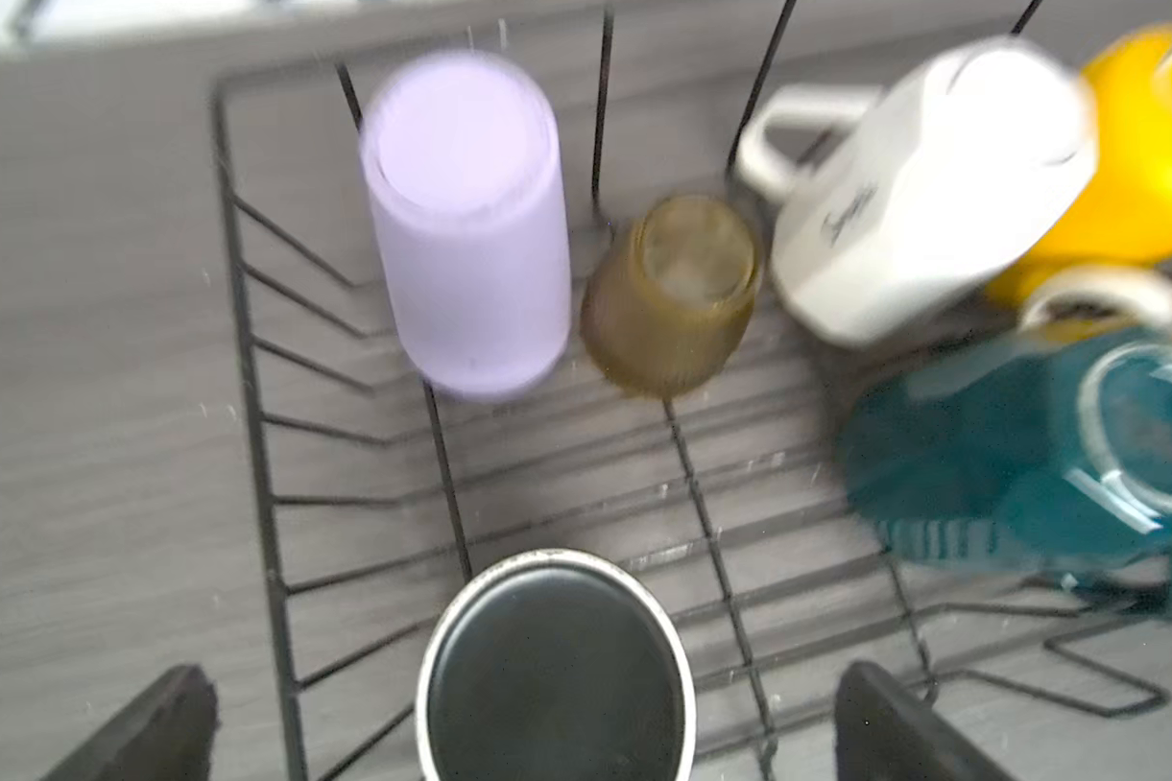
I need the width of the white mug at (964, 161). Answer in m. approximately 0.079 m
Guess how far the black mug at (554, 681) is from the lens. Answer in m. approximately 0.186 m
